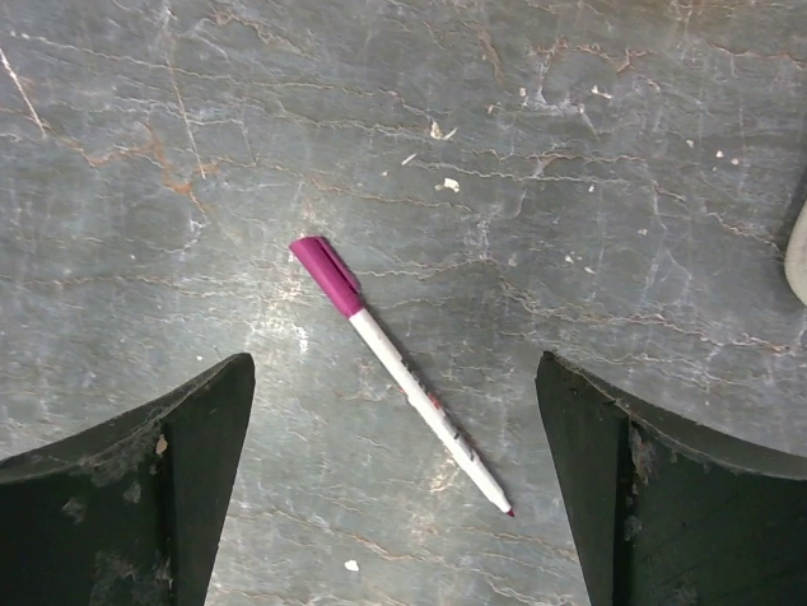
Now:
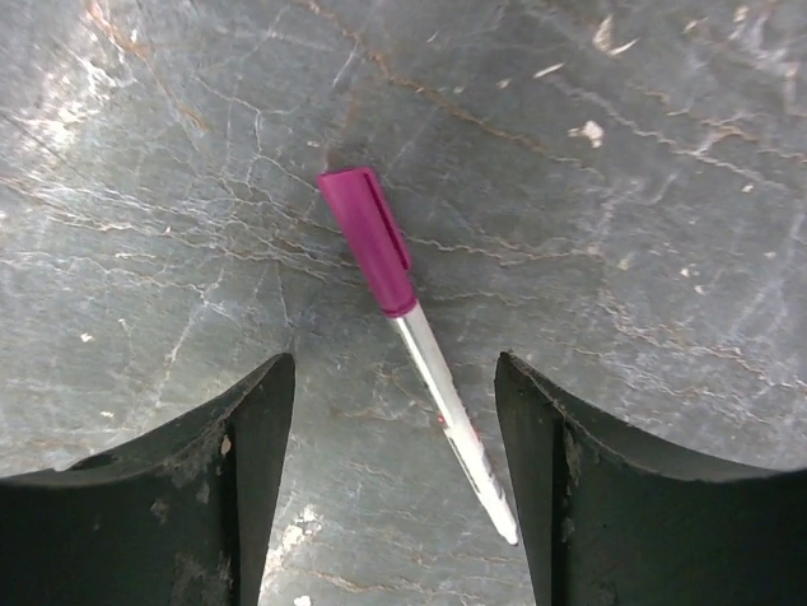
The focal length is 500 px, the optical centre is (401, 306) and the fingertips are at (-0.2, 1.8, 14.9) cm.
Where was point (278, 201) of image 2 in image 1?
[279, 266]
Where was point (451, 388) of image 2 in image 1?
[405, 371]
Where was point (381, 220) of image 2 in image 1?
[330, 264]
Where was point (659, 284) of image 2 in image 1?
[550, 271]
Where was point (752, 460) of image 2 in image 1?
[750, 429]
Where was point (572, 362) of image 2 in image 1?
[501, 343]
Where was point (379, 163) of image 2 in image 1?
[328, 233]
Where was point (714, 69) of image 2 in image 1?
[520, 125]
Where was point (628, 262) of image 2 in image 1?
[514, 260]
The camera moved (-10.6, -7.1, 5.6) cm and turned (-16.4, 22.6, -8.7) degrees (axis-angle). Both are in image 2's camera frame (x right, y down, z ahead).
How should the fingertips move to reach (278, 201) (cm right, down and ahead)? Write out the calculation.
In image 1: (279, 266)
Lens distortion: small
Corrected for the turn = (279, 266) rotated by (16.4, -22.6, 8.7) degrees = (34, 44)
Parallax in x = 34 − 278 = -244 px
Pixels from centre = 34 − 401 = -367 px
Depth = (focal length × move right − pixels from centre × move ahead) ÷ parallax = (500 × (-10.6) − (-367) × 5.6) ÷ (-244) = (-5300 − (-2055.2)) ÷ (-244) = -3244.8 ÷ (-244) = 13.3 cm
Right of the camera = (x − centre x) × depth ÷ focal length = (278 − 401) × 13.3 ÷ 500 = -3.3 cm
Down from the camera = (y − centre y) × depth ÷ focal length = (201 − 306) × 13.3 ÷ 500 = -2.8 cm
Offset = (right, down, depth) − fingertips = (-3.3, -2.8, 13.3) − (-0.2, 1.8, 14.9) = (-3.1, -4.6, -1.6) cm
Between the fingers? no
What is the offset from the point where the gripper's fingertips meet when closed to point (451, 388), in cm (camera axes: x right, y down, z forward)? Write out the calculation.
In image 1: (405, 371)
Lens distortion: small
Corrected for the turn = (405, 371) rotated by (16.4, -22.6, 8.7) degrees = (197, 208)
Parallax in x = 197 − 451 = -254 px
Pixels from centre = 197 − 401 = -204 px
Depth = (focal length × move right − pixels from centre × move ahead) ÷ parallax = (500 × (-10.6) − (-204) × 5.6) ÷ (-254) = (-5300 − (-1142.4)) ÷ (-254) = -4157.6 ÷ (-254) = 16.4 cm
Right of the camera = (x − centre x) × depth ÷ focal length = (451 − 401) × 16.4 ÷ 500 = 1.6 cm
Down from the camera = (y − centre y) × depth ÷ focal length = (388 − 306) × 16.4 ÷ 500 = 2.7 cm
Offset = (right, down, depth) − fingertips = (1.6, 2.7, 16.4) − (-0.2, 1.8, 14.9) = (1.8, 0.9, 1.5) cm
Between the fingers? maybe
